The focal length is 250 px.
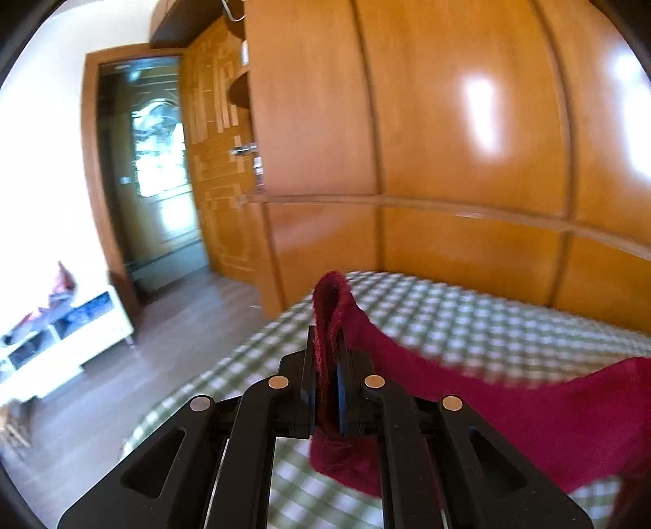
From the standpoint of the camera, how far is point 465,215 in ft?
1.213

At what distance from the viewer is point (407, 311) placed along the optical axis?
0.362m

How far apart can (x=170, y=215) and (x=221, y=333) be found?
1726 mm

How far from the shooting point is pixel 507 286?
358mm

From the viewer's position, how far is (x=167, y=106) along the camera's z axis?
6.397ft

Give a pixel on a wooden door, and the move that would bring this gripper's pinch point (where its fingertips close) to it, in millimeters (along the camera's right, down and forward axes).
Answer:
[220, 163], offset (-685, -731, 1289)

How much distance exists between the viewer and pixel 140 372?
1185 mm

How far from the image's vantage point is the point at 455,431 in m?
0.050

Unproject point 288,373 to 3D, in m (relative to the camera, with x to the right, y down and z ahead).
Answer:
(-0.014, 0.036, 0.083)

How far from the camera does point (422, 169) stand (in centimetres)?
38.8

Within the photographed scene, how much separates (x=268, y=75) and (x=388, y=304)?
2.073 ft

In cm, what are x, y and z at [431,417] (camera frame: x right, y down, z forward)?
(3.2, 4.5, 6.3)

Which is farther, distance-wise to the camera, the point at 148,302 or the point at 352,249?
the point at 148,302

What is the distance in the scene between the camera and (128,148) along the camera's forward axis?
185.1 cm

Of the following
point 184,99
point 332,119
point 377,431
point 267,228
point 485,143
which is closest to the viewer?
point 377,431

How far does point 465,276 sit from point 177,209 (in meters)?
2.875

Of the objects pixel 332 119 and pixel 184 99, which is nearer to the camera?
pixel 332 119

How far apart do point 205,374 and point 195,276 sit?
97.40 inches

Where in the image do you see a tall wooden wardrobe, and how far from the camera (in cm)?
(448, 143), 34.0 cm

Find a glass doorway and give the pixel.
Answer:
[155,171]
